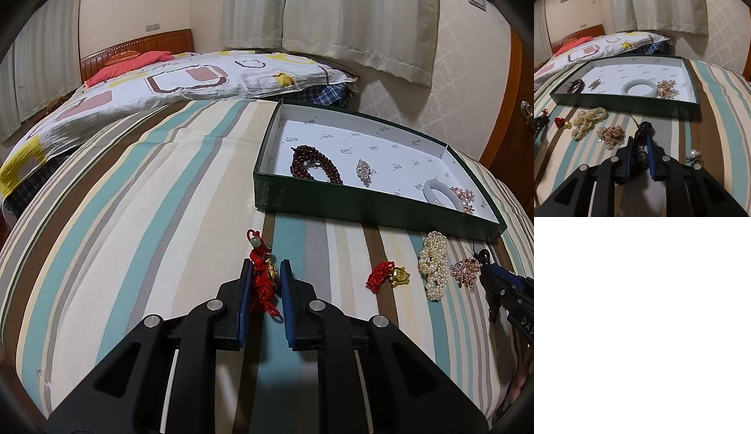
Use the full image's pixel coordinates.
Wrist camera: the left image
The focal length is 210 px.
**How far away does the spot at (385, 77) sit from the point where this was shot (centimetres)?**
Approximately 68.0 centimetres

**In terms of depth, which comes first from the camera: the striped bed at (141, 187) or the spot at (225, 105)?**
The striped bed at (141, 187)

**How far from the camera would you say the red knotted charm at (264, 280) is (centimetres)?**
Approximately 10.8 centimetres

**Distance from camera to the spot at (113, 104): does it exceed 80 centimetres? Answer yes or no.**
No

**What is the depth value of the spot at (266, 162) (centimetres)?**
Approximately 19.2 centimetres

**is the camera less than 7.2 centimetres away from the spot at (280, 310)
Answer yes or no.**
No

